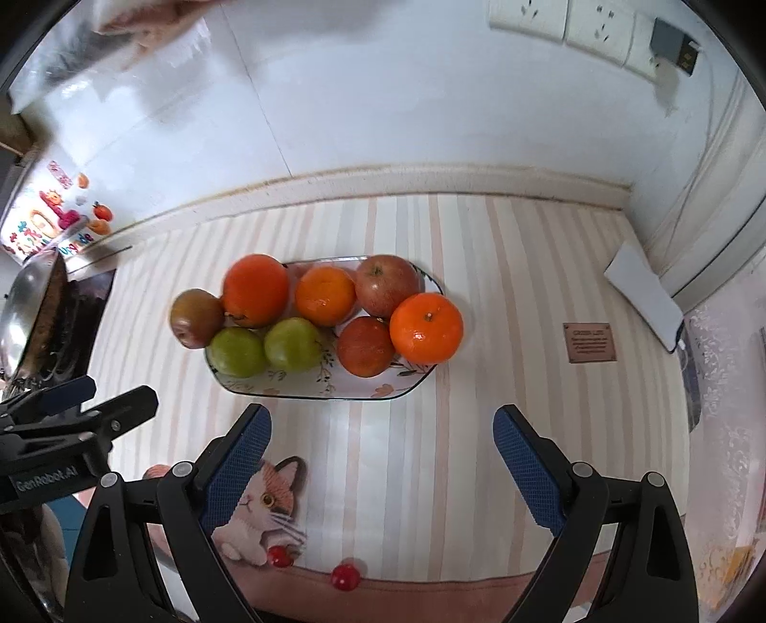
Would a coin placed midway between the mandarin @ x=425, y=327 and the brownish pear-like fruit @ x=196, y=318 be on the left of the brownish pear-like fruit @ x=196, y=318 in the photo? -> no
If the mandarin @ x=425, y=327 were knocked directly away from the big orange @ x=255, y=290, would it slide toward the left or right edge of the picture? -> right
